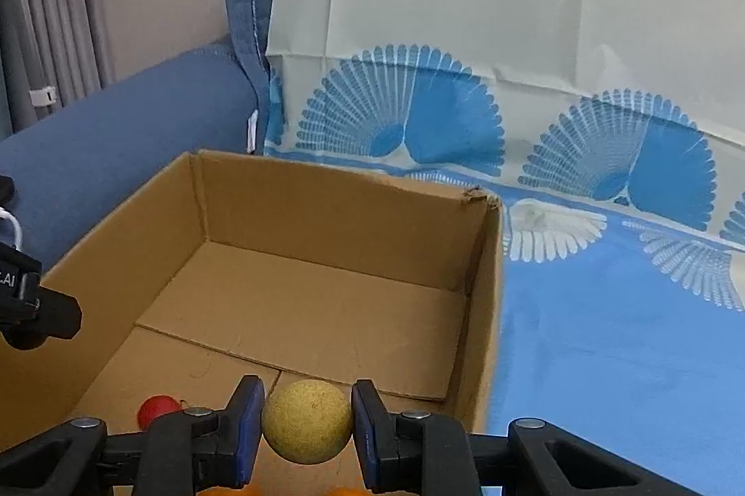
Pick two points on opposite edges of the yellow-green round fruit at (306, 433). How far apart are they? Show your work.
Actual size ~ 2.2 cm
Endpoints: (306, 379), (306, 463)
Size in pixels = 463 - 379 = 84 px
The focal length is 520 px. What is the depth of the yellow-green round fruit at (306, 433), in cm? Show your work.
Distance = focal length * actual size / size in pixels = 520 * 2.2 / 84 = 13.6 cm
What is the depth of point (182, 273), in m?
0.48
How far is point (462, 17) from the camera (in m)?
0.55
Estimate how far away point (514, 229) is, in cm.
55.4
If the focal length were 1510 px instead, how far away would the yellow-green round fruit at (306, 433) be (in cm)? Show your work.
Distance = focal length * actual size / size in pixels = 1510 * 2.2 / 84 = 39.5 cm
